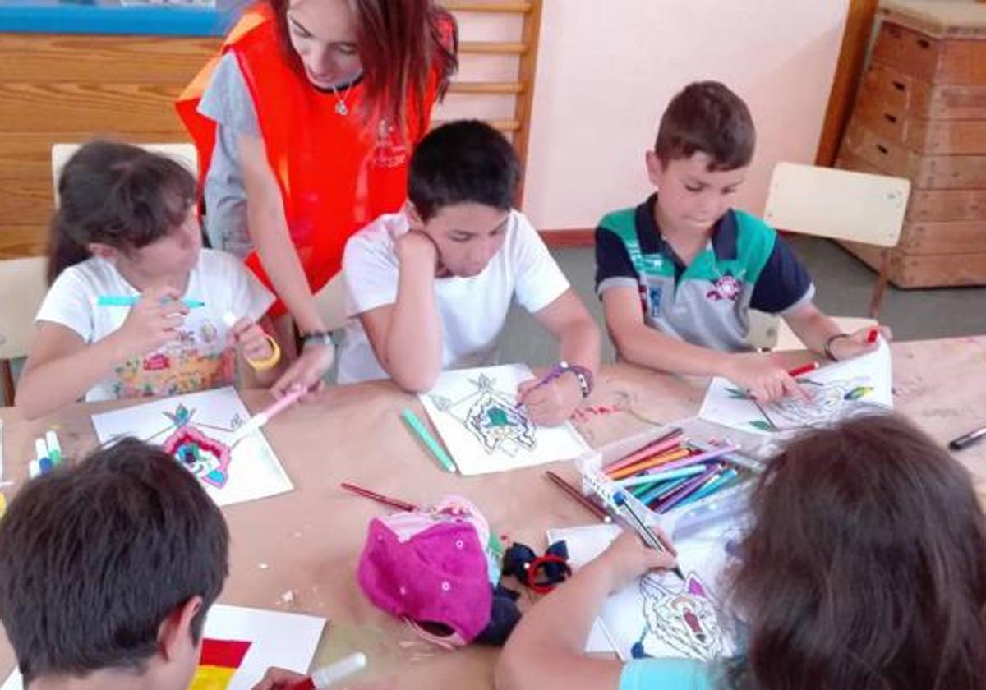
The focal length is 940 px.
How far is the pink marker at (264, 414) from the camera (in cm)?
121.5
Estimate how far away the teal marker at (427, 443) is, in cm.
120.1
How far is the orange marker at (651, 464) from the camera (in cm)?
116.4
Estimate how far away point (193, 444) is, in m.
1.174
